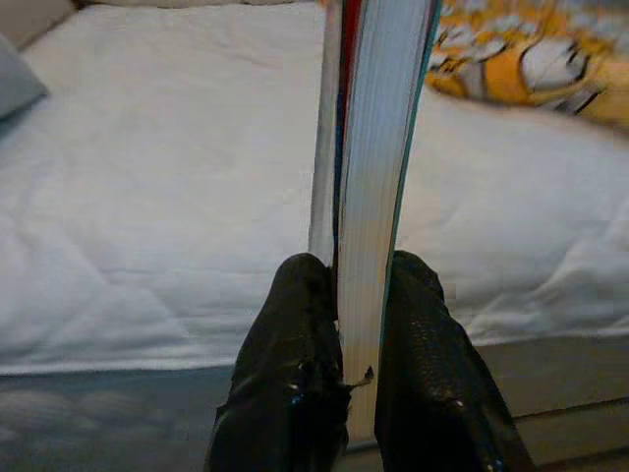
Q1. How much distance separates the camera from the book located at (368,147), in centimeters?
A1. Close to 6.2 cm.

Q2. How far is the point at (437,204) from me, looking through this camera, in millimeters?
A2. Roughly 444 mm from the viewpoint.

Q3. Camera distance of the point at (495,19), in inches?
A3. Approximately 41.7 in.

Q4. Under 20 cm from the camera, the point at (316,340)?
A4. Yes.

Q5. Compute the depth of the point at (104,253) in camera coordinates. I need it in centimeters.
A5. I'd say 37.1 cm.

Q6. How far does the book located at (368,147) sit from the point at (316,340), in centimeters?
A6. About 3.1 cm.

